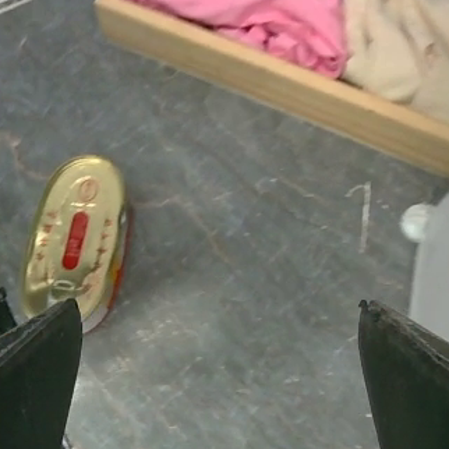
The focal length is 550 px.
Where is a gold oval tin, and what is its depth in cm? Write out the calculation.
Position in the image: (74, 258)
Endpoints: (32, 230), (125, 252)
Apparent size = sqrt((125 - 32)^2 + (252 - 230)^2) = 96 px
Real size: about 7.6 cm
Depth = focal length * real size / apparent size = 550 * 7.6 / 96 = 43.5 cm
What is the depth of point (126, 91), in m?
0.528
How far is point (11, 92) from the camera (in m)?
0.526
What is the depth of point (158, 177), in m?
0.499
